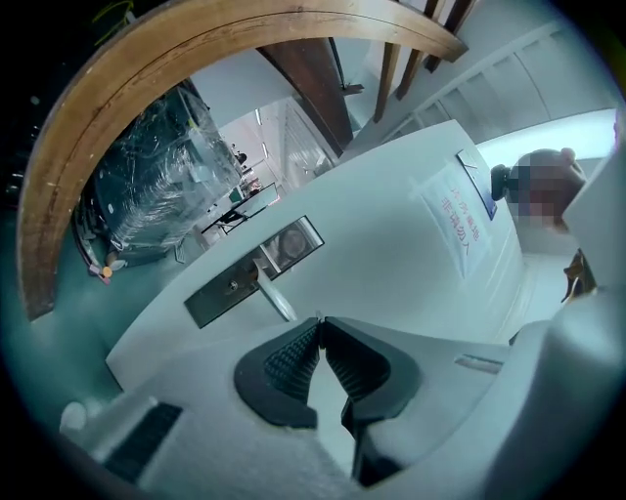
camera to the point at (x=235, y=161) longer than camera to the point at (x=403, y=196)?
Yes.

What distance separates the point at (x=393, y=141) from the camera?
33.2 centimeters.

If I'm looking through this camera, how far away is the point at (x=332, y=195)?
30.4 centimeters.

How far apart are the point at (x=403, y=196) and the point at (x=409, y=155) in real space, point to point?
14.3 centimeters.

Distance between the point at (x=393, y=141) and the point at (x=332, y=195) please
26.7 centimeters.

